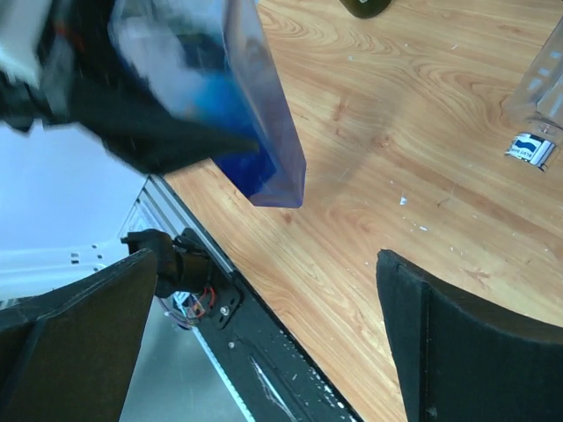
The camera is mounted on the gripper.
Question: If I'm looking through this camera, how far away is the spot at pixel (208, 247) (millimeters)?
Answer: Somewhere near 652 mm.

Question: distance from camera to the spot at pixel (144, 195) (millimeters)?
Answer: Approximately 831 mm.

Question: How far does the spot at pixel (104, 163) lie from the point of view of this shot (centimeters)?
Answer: I'd say 76.2 cm.

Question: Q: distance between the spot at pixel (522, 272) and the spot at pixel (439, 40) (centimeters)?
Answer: Around 28.8 cm.

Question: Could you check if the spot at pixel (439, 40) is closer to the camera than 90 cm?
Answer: Yes.

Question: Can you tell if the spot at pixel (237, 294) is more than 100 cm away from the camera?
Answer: No.

